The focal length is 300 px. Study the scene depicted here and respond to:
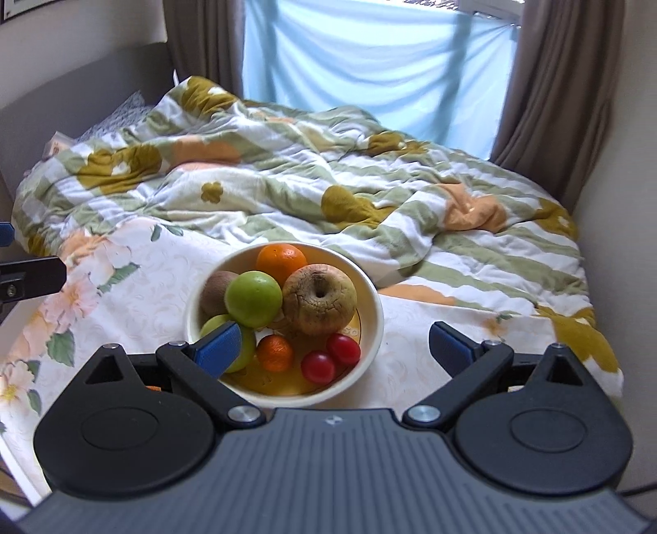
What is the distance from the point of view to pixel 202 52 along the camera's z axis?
1166 mm

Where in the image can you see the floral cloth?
(136, 296)

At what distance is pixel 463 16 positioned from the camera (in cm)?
91.6

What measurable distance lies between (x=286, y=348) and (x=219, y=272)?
110mm

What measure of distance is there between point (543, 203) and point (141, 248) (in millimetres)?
1131

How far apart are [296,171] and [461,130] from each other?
35.32 inches

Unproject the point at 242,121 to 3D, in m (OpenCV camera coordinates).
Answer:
(-0.281, -0.410, 0.869)

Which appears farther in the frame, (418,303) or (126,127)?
(126,127)

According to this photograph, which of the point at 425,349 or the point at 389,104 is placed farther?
the point at 389,104

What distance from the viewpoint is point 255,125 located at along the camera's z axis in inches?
34.33

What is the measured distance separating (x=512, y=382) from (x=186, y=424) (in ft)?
0.30

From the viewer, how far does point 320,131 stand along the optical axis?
1002 mm

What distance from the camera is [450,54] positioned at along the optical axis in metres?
1.06

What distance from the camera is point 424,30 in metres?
1.02

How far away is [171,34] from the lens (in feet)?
3.73

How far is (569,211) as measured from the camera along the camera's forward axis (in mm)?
1010

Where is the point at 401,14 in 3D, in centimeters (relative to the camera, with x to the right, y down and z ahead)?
(30.3, -103.6, 100.6)

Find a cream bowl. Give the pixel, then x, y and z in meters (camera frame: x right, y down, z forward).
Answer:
(372, 306), at (0.041, 0.055, 0.306)

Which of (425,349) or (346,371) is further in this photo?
(425,349)
